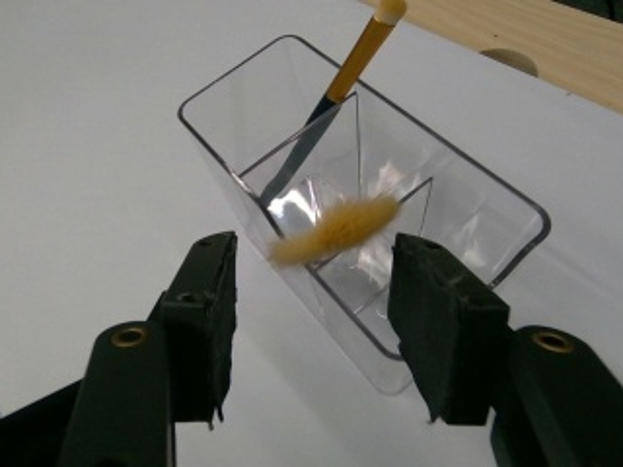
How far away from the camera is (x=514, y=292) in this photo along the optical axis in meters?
0.223

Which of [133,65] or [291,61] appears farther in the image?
[133,65]

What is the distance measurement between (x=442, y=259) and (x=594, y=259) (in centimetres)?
18.0

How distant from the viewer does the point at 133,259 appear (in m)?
0.260

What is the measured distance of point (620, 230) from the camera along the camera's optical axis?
0.230 m

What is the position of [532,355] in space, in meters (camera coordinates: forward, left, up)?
(0.067, -0.033, -0.018)

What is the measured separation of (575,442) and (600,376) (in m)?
0.015

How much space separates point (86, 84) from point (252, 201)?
28.9 centimetres

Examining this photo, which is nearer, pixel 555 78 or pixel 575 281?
pixel 575 281

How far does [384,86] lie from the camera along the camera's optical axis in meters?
0.298

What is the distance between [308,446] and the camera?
19.9cm

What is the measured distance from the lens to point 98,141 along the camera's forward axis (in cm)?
31.3

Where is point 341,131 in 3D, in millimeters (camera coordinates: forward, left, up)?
(181, -12, 43)

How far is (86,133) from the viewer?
0.319 metres

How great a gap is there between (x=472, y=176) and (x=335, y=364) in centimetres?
11.8

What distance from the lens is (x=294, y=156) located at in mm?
174

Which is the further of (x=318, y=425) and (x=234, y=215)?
(x=234, y=215)
